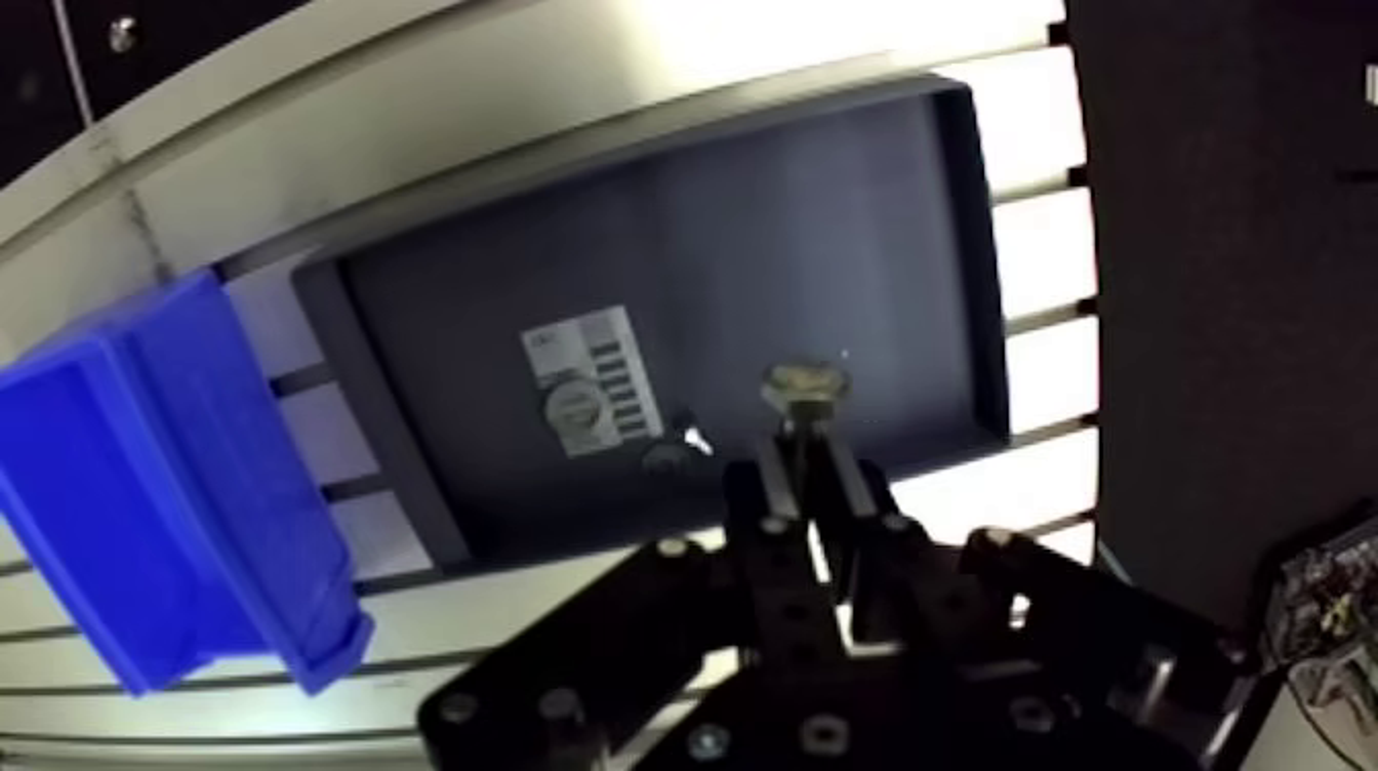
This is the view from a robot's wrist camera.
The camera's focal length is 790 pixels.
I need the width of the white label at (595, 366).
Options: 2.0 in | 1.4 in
1.4 in
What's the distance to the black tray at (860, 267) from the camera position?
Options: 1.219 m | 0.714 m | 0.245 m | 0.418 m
0.245 m
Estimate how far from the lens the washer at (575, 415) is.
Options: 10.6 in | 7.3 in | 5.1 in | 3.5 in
10.6 in
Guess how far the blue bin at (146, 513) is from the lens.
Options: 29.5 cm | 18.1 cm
29.5 cm
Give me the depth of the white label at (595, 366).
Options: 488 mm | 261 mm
261 mm
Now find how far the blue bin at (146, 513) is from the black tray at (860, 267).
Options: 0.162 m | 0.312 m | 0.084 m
0.312 m
